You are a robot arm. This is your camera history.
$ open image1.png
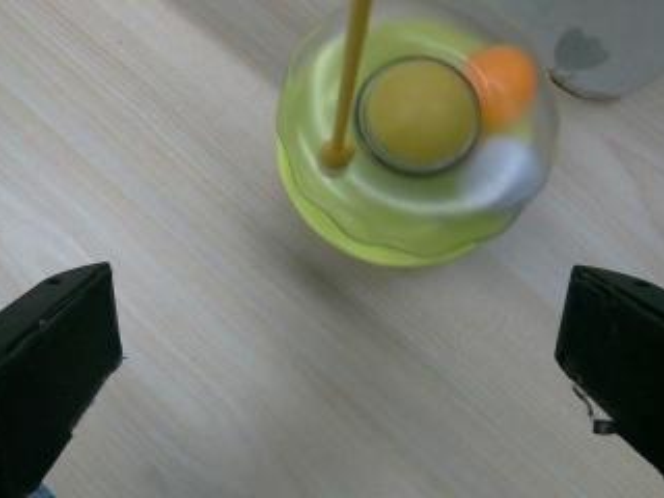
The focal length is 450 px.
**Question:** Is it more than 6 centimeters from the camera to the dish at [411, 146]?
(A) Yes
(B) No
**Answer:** A

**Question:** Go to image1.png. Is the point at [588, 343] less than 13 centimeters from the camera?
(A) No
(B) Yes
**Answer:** B

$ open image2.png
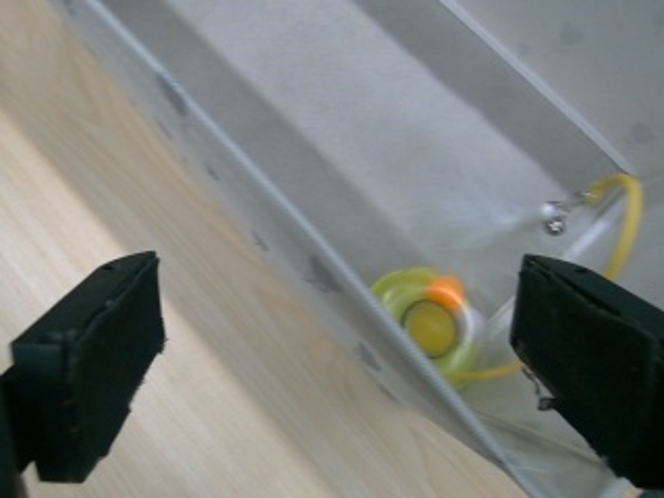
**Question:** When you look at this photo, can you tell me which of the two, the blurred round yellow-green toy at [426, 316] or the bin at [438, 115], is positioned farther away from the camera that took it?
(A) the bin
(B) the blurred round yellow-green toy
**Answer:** A

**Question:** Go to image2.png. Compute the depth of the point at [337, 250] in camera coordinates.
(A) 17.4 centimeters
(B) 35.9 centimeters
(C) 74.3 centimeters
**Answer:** B

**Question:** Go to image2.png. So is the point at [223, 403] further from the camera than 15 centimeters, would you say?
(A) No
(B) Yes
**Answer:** B

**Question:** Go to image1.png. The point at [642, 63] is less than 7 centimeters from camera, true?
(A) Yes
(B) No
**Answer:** B

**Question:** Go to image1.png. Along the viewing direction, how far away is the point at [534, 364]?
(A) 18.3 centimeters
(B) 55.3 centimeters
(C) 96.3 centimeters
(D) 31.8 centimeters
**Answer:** A

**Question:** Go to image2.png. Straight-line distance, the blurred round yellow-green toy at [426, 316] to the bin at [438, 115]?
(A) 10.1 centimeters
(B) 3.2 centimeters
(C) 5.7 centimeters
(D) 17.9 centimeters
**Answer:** D

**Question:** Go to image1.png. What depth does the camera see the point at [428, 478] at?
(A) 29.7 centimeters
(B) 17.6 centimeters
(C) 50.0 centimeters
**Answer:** B

